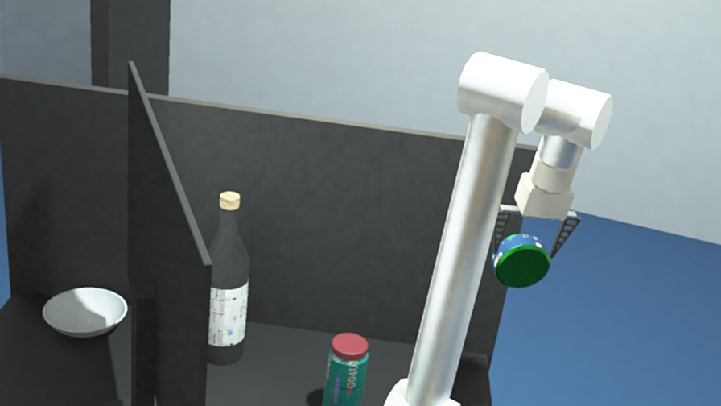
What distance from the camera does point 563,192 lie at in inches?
48.72

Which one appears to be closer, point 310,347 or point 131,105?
point 131,105

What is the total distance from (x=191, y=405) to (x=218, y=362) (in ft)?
1.835

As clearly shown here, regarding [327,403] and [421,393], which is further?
[327,403]

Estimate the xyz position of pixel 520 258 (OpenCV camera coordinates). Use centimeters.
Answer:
(23.9, 8.4, 130.6)

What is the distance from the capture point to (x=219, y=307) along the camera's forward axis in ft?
4.665

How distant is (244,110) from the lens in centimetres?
142.3

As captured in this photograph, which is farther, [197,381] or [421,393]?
[421,393]

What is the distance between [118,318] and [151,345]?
0.393 m

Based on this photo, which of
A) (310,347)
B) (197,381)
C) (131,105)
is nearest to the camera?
(197,381)

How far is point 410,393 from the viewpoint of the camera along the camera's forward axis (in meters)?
1.133

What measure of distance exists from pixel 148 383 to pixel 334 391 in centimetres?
30.5

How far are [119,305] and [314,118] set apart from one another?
19.48 inches

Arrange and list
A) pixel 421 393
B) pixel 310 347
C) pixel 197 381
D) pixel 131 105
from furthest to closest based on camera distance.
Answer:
pixel 310 347, pixel 131 105, pixel 421 393, pixel 197 381

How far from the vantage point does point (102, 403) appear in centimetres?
133.8

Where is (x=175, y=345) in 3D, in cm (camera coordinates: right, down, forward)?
(-21.5, 16.5, 100.9)

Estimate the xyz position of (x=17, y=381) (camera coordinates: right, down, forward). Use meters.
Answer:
(-0.542, 0.282, 1.376)

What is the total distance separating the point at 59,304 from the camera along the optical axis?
1542 mm

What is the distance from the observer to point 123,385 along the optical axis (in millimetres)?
1398

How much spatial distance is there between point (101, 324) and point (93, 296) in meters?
0.068

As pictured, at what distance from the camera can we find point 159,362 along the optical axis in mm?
1144

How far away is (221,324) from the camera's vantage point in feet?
4.712

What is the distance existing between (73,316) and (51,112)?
36.4 cm
